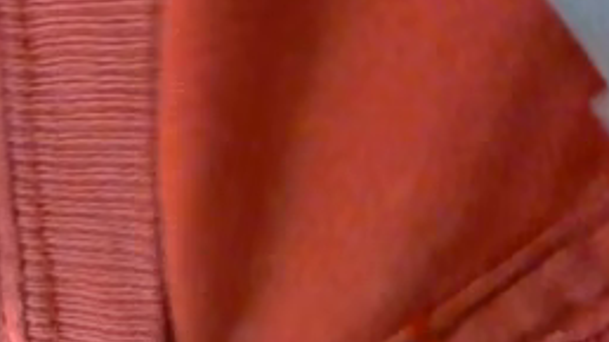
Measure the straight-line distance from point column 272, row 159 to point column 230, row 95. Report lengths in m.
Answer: 0.012
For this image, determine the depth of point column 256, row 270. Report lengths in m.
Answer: 0.122
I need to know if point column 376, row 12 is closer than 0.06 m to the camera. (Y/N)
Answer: N.
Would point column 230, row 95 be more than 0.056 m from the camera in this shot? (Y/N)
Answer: Y.
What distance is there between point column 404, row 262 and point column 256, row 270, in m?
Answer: 0.023
